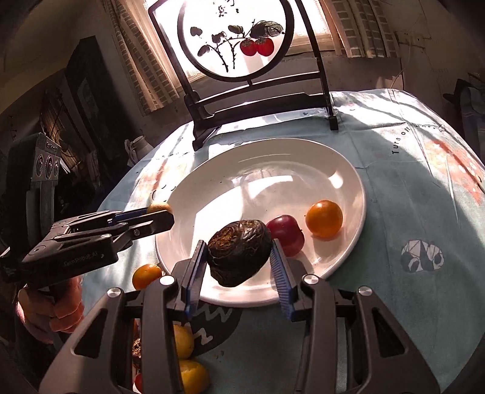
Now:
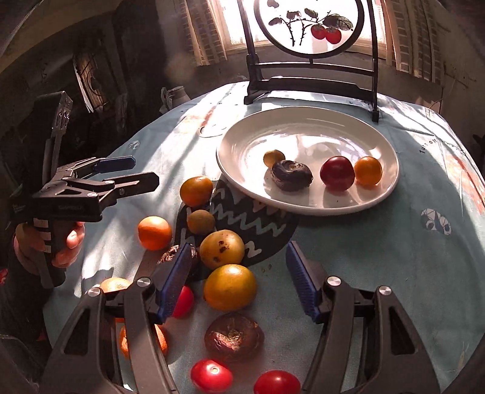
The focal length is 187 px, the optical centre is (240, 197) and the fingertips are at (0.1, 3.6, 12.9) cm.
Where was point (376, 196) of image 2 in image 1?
[340, 250]
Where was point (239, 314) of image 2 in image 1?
out of view
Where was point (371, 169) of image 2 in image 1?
[327, 218]
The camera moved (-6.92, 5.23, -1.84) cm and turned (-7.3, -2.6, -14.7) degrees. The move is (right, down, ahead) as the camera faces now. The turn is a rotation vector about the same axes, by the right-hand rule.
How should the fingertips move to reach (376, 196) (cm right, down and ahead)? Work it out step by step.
Match in image 1: (340, 250)
Lens distortion: too large to triangulate
Estimated depth ≈ 16.8 cm
Right of the camera ≈ 15.2 cm
Down from the camera ≈ -0.2 cm
From the fingertips = (right, down, depth) - fingertips = (15.2, -0.2, 16.8) - (0.1, 3.6, 12.9) = (15.1, -3.8, 3.9) cm
Would closing now pinch that exact spot? no
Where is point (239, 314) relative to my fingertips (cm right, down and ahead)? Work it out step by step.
Match in image 1: out of view, so can't triangulate
Estimated depth ≈ 11.9 cm
Right of the camera ≈ -0.1 cm
Down from the camera ≈ 8.7 cm
From the fingertips = (right, down, depth) - fingertips = (-0.1, 8.7, 11.9) - (0.1, 3.6, 12.9) = (-0.2, 5.1, -1.0) cm
Would closing now pinch that exact spot? no
